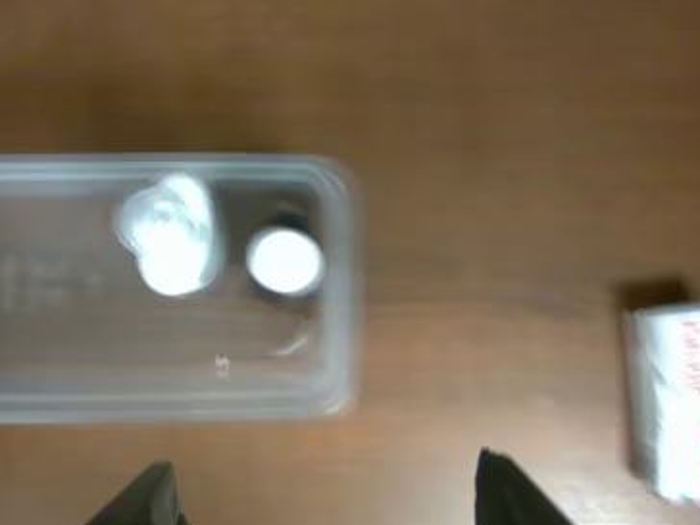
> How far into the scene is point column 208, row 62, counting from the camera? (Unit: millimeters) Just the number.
404
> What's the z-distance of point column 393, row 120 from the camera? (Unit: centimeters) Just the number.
42
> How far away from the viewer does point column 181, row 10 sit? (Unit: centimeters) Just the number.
40
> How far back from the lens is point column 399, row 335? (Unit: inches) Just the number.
17
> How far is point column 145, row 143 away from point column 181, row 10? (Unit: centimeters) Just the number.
9
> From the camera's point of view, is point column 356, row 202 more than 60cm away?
No
